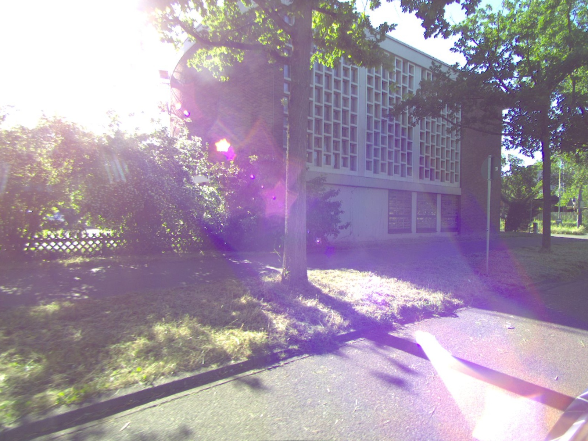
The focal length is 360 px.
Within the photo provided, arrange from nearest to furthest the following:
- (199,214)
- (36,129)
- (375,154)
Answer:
1. (36,129)
2. (199,214)
3. (375,154)

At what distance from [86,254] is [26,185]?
285cm

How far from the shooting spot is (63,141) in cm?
966

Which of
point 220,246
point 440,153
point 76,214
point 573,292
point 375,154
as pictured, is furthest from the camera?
point 440,153

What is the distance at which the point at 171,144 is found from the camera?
10654 millimetres

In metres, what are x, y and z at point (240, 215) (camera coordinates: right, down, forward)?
(-1.91, -0.18, 13.00)

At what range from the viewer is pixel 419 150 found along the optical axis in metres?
20.9

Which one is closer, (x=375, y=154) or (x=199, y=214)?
(x=199, y=214)

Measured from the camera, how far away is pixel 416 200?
68.7 feet

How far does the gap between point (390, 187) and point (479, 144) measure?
9.71 metres

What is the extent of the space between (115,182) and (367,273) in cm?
693

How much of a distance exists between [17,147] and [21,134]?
38 centimetres

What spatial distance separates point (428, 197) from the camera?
21.7 meters

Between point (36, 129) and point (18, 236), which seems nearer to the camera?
point (36, 129)

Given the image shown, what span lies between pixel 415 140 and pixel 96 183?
653 inches

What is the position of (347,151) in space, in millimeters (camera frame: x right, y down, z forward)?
(2601, -3237, 17628)

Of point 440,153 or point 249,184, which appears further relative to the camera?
point 440,153

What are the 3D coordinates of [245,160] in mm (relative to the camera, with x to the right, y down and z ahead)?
(-1968, -2367, 14972)

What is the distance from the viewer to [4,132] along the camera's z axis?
8.46 metres

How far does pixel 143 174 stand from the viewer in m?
10.4

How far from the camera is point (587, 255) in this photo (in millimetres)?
12732

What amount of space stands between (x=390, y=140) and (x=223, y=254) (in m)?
12.3

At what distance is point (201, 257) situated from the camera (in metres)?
10.8
